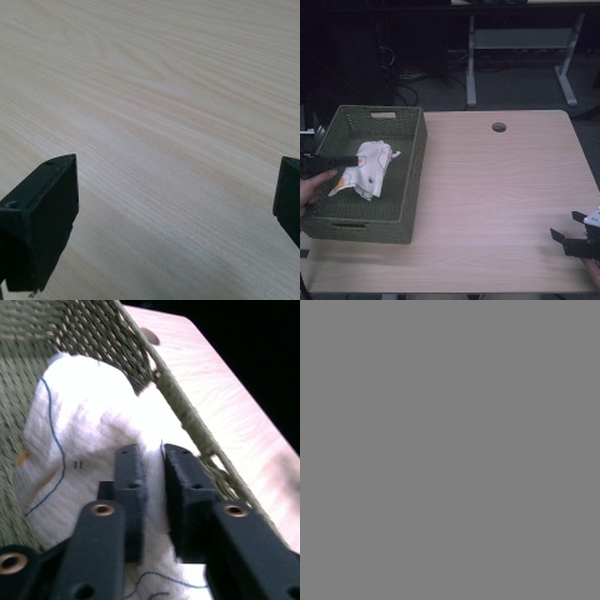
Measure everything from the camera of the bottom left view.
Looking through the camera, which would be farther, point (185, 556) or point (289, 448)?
point (289, 448)

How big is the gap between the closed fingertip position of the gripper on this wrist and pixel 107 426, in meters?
0.028

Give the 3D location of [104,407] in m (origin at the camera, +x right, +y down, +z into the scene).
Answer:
(-0.021, -0.019, 0.125)

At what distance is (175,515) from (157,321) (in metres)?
0.599

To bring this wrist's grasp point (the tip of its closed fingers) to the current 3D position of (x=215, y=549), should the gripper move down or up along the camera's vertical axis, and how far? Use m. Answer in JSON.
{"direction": "down", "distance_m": 0.018}

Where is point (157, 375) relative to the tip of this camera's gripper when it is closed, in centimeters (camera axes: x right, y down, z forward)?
(0.6, -7.5, 13.2)

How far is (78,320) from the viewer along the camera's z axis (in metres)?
0.303

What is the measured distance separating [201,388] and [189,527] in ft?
1.680

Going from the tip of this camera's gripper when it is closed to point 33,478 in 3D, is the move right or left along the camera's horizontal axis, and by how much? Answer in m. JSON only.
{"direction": "left", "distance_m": 0.062}

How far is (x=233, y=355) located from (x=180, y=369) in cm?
91.1

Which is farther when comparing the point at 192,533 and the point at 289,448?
the point at 289,448

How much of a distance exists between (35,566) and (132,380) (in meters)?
0.236

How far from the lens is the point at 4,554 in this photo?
0.182ft

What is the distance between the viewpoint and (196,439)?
0.232m

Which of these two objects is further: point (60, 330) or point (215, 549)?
point (60, 330)

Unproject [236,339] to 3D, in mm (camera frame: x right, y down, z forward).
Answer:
(410, -527, 1326)

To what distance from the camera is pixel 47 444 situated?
0.420 ft

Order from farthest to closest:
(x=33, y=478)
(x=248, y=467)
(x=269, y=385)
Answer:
(x=269, y=385) → (x=248, y=467) → (x=33, y=478)

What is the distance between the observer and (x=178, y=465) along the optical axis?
0.090 m

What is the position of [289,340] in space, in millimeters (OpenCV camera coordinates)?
(572, -453, 1166)

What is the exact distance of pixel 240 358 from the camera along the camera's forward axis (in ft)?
4.313

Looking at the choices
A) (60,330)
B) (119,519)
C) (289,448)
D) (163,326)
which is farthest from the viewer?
(289,448)

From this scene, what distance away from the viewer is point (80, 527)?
0.209 feet

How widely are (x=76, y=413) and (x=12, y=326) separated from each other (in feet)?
0.794

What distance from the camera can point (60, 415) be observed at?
126 millimetres

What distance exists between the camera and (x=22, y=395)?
0.278 meters
